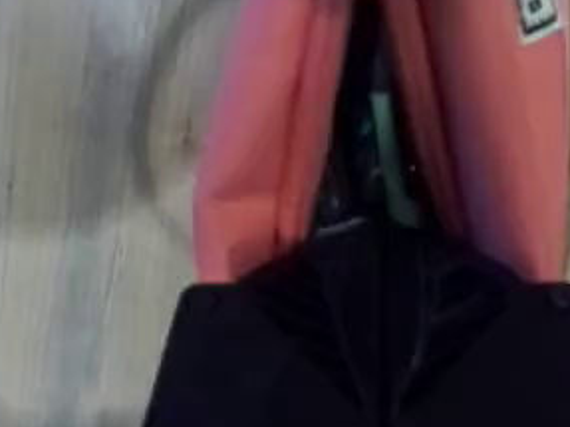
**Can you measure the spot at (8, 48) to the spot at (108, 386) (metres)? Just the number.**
0.141

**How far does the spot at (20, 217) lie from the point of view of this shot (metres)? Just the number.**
0.291

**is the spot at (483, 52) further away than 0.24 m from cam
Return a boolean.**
False

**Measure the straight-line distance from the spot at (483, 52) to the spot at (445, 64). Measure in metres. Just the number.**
0.009

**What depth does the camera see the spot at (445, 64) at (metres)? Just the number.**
0.161

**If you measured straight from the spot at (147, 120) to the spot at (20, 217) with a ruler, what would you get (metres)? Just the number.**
0.070

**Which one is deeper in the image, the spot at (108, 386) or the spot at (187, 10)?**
spot at (108, 386)

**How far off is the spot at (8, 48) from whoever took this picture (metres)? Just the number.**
0.262

